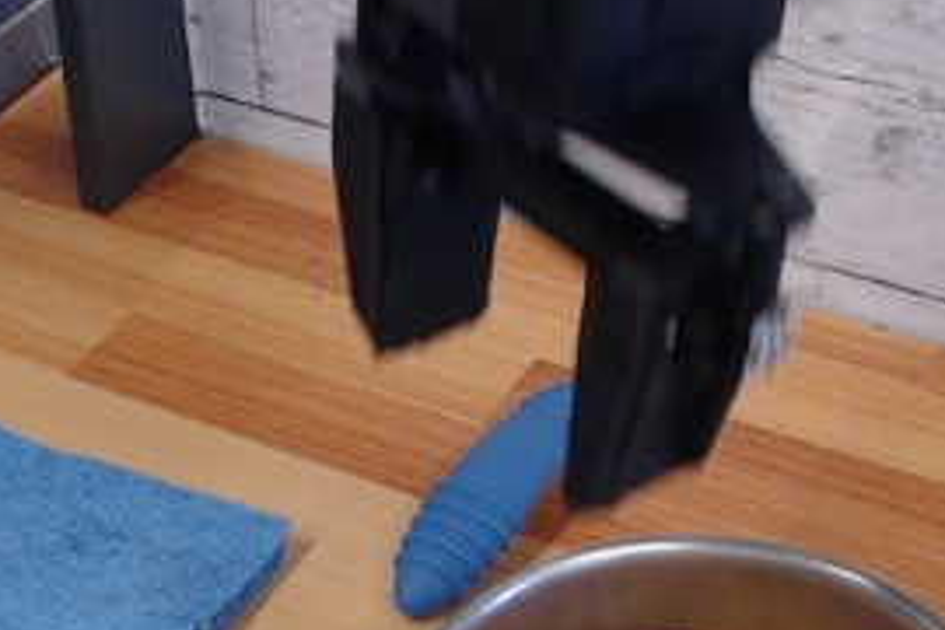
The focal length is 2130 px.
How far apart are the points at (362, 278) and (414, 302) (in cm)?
1.1
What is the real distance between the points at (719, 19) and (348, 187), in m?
0.073
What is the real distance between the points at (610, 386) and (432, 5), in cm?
6.9
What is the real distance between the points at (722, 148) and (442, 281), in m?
0.081
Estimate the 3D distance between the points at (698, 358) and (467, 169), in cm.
5.5
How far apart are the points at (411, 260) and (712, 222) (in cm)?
7.2
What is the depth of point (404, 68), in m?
0.352
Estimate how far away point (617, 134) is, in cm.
31.2
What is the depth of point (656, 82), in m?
0.323
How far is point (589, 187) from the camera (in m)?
0.336
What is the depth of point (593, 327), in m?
0.323
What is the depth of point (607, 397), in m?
0.328
